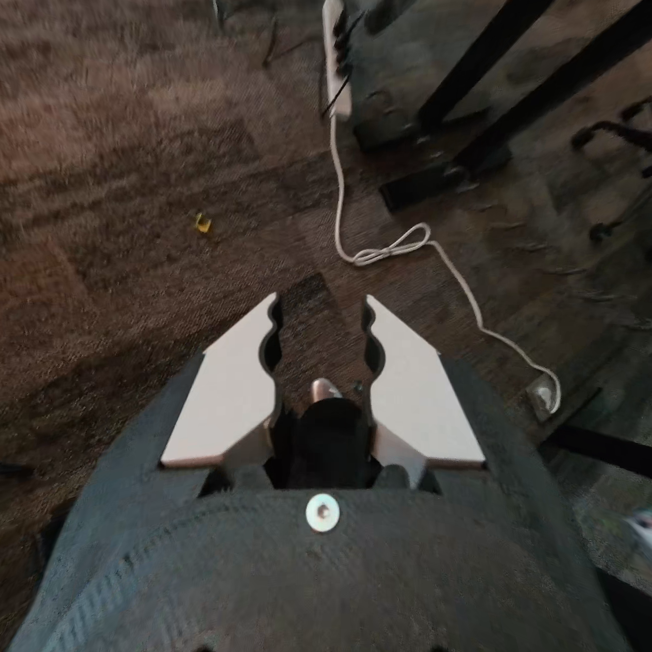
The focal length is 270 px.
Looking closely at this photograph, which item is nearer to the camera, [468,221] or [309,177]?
[309,177]

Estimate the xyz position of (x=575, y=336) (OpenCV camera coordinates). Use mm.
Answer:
(989, 42, 1083)

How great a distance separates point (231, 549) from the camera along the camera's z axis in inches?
1.79

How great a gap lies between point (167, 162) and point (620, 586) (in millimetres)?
1055

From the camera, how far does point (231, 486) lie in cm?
6.6

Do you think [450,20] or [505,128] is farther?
[450,20]

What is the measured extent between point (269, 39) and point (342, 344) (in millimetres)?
858

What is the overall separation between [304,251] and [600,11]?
6.065 feet

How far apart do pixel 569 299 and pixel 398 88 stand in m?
1.003

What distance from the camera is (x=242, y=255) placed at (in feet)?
2.292

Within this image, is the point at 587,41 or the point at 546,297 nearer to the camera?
the point at 546,297

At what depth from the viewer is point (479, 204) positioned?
0.958 metres

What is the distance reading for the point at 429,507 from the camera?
5.1 centimetres

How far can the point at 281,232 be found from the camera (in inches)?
28.86

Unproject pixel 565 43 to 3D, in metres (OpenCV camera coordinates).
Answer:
(1.010, -1.190, 1.152)

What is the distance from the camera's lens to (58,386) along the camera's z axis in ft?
1.867

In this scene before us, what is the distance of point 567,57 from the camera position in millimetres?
1149
